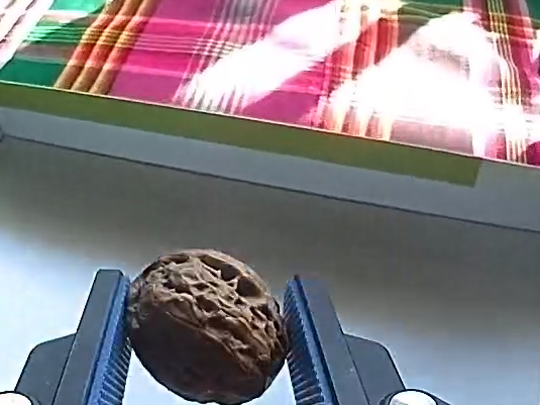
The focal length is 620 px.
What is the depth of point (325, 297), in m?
0.107
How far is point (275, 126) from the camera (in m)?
0.216
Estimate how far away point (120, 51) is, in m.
0.309
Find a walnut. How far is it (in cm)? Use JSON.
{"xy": [203, 319], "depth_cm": 10.1}
